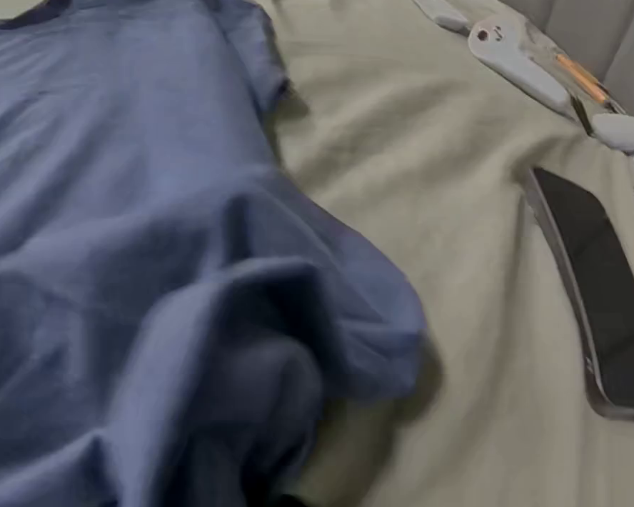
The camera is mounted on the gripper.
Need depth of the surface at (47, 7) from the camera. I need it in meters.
It's roughly 0.287 meters from the lens.

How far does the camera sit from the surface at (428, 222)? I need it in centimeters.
Maybe 20.1 centimeters.

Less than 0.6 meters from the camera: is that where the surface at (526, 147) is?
yes

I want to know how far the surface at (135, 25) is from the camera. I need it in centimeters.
The surface at (135, 25) sits about 29.4 centimeters away.

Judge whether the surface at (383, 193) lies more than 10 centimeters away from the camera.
yes

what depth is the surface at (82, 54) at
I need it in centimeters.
I'd say 25.6 centimeters.

